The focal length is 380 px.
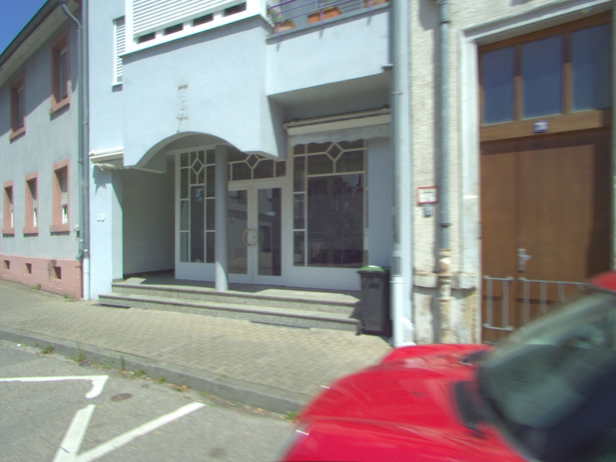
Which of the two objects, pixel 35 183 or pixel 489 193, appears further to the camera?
pixel 35 183

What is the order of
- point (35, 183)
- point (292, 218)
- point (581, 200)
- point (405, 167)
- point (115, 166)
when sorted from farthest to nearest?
point (35, 183) → point (115, 166) → point (292, 218) → point (405, 167) → point (581, 200)

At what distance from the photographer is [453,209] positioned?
453 cm

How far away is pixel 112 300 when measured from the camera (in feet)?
25.3

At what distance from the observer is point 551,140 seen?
4.15 m

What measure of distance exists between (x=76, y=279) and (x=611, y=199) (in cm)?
971

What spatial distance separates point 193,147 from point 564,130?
5.90 metres

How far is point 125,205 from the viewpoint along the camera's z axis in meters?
9.24

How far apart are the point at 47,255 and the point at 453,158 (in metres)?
10.6

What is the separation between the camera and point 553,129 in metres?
4.11

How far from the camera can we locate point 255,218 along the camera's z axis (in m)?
7.91

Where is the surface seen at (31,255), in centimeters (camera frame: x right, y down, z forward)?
(-823, 69, 1138)

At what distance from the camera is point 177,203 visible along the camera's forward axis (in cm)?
886

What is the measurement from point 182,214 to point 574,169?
24.8 feet

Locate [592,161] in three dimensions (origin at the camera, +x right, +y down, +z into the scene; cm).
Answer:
(302, -71, 397)

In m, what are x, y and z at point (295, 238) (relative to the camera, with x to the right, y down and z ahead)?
(-0.25, 0.15, 7.46)

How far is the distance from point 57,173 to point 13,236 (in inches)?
179

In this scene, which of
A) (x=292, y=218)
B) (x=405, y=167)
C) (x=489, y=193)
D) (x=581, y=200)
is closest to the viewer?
(x=581, y=200)

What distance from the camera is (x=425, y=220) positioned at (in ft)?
15.4

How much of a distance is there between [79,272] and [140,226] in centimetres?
169

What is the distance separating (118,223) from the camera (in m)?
8.38

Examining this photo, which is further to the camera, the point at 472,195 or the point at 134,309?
the point at 134,309

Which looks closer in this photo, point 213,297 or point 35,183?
point 213,297
